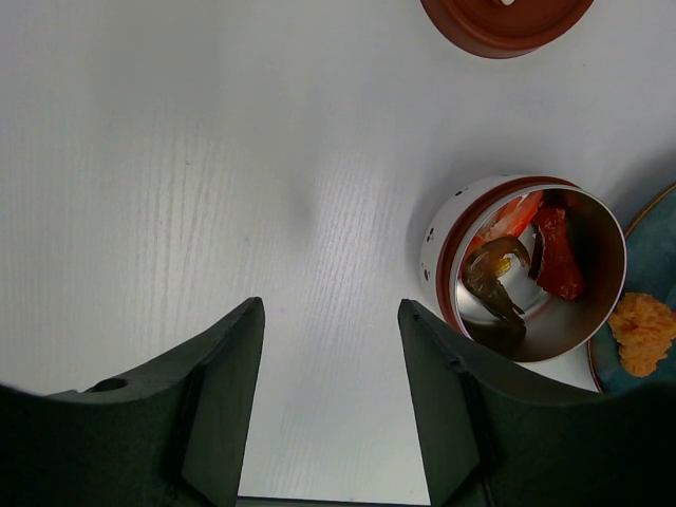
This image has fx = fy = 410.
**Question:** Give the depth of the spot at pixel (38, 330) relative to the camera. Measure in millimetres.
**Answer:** 258 mm

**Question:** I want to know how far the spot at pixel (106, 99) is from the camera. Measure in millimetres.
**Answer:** 232 mm

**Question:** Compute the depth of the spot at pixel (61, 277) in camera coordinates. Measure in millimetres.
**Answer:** 252 mm

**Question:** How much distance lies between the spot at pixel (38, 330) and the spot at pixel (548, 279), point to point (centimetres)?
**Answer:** 33.4 cm

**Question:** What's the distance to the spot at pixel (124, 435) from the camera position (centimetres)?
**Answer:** 5.3 cm

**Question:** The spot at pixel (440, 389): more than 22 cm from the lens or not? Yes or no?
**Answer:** No

